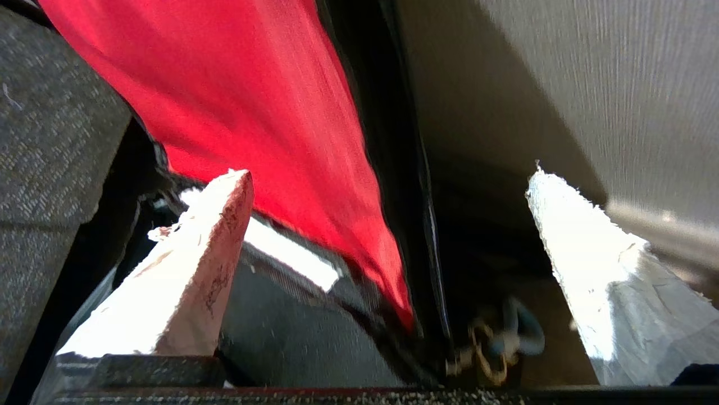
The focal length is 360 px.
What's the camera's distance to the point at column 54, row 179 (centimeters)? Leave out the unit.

49.0

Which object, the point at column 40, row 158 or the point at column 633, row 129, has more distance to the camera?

point at column 40, row 158

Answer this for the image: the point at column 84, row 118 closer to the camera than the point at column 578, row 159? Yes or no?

No.

